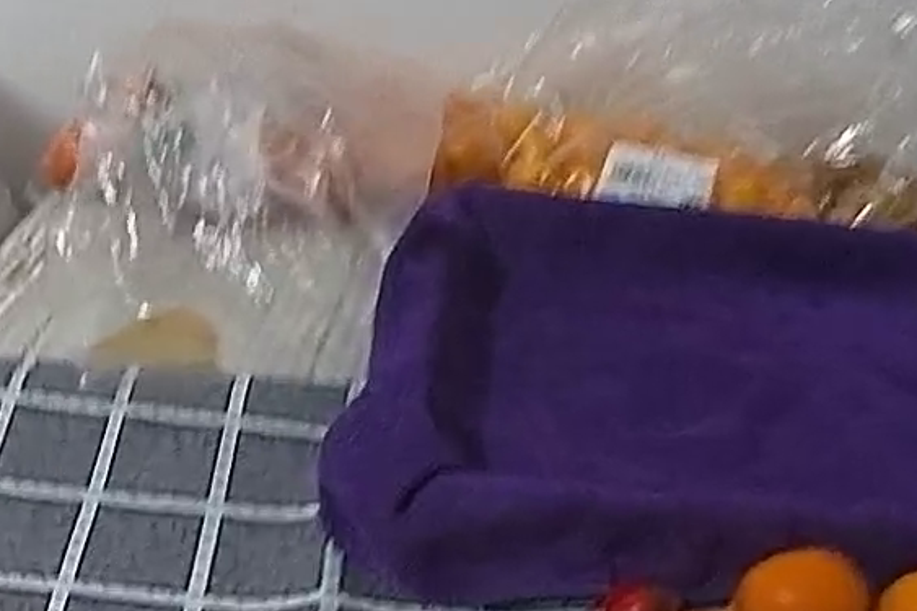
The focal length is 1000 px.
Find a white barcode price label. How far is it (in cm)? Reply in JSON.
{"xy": [634, 171], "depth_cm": 49.7}
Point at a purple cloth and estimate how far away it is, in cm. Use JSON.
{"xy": [598, 391], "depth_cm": 38.1}
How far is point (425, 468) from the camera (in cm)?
27.9
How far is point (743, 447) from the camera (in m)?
0.356
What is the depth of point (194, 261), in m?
0.408
